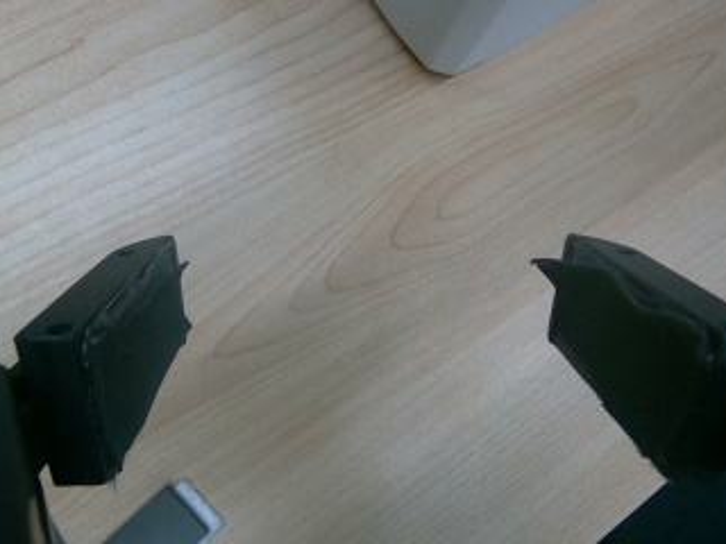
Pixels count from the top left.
The distance between the camera and point 309,298 comes out to 182 mm.
The camera is separated from point 466,168 by 202 mm.
In camera coordinates, point 568,388 has a depth of 196 mm.
Measured from the camera, point 123,259 is 91 mm away.
